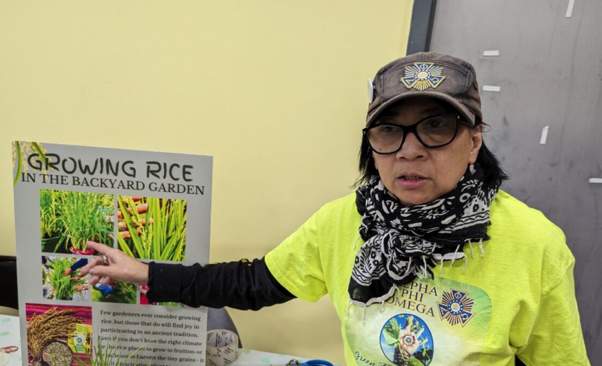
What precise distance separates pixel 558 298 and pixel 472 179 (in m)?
0.29

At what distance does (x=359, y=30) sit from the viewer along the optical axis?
113 centimetres

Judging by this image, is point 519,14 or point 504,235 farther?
point 519,14

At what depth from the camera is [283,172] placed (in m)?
1.23

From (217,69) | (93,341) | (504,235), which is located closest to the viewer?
(504,235)

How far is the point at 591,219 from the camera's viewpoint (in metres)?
1.16

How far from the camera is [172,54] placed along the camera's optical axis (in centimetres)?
115

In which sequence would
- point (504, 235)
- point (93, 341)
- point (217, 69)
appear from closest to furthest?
point (504, 235) → point (93, 341) → point (217, 69)

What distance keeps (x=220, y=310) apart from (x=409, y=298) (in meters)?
0.63

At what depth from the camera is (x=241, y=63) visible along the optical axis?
115cm

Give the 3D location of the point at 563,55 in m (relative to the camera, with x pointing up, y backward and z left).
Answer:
(0.34, -1.06, -0.69)

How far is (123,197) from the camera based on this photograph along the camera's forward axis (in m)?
0.90

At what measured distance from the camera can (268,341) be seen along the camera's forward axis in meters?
1.36

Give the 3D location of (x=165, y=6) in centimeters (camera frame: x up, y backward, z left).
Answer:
(50, -113, 38)

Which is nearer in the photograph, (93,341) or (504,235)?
(504,235)

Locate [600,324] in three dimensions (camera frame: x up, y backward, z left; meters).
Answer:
(-0.43, -1.23, -0.91)

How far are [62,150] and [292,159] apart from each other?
606mm

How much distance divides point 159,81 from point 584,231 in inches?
51.8

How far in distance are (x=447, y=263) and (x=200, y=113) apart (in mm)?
797

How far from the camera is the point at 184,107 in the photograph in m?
1.19

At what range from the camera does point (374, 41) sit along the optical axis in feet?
3.71

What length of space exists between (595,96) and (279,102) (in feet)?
2.81
